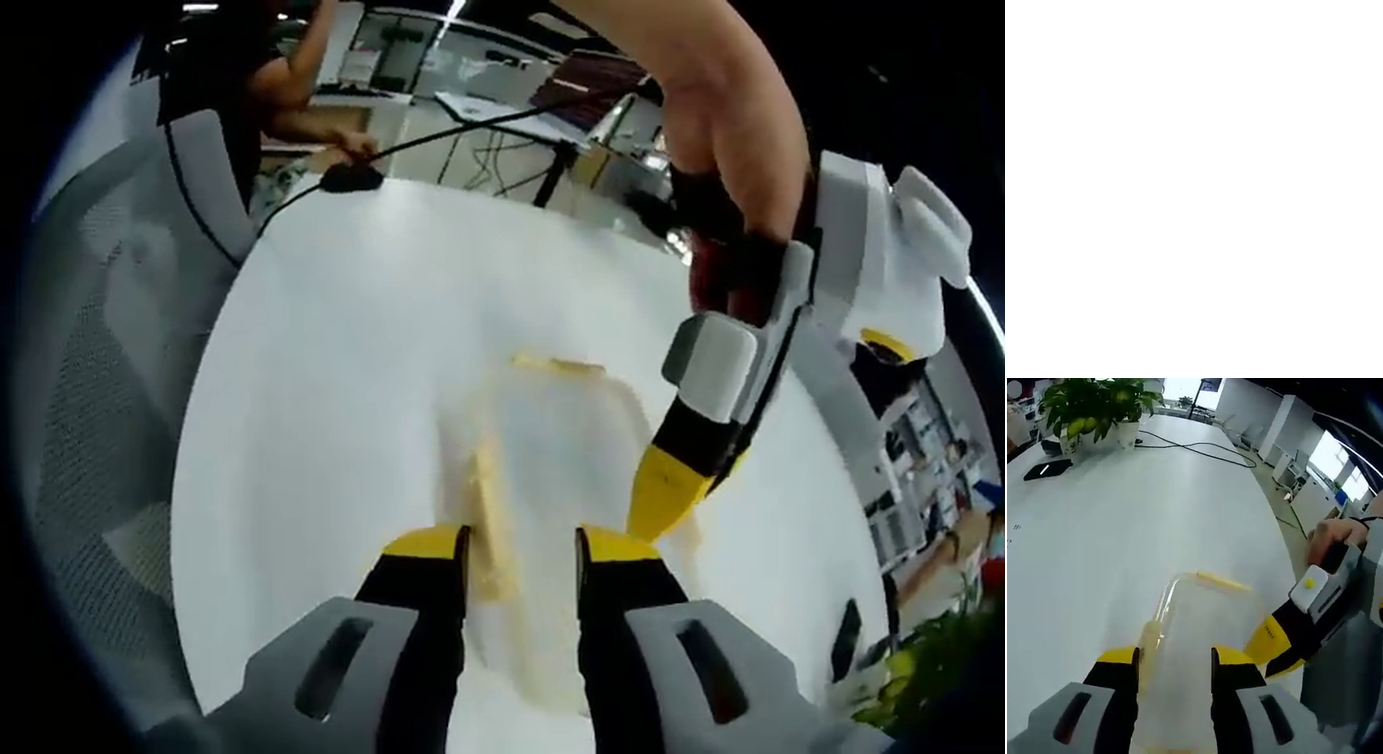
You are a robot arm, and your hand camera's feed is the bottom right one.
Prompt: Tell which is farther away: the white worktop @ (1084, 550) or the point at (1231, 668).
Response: The more distant is the white worktop @ (1084, 550).

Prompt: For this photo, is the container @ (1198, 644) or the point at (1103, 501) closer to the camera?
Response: The container @ (1198, 644) is the nearer one.

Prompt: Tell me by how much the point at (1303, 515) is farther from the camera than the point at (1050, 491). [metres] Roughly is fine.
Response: 1.94 metres.

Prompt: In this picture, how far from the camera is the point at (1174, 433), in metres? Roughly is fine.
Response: Looks like 0.64 metres.

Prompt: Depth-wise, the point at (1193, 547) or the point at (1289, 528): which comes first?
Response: Pretty sure it's the point at (1193, 547).

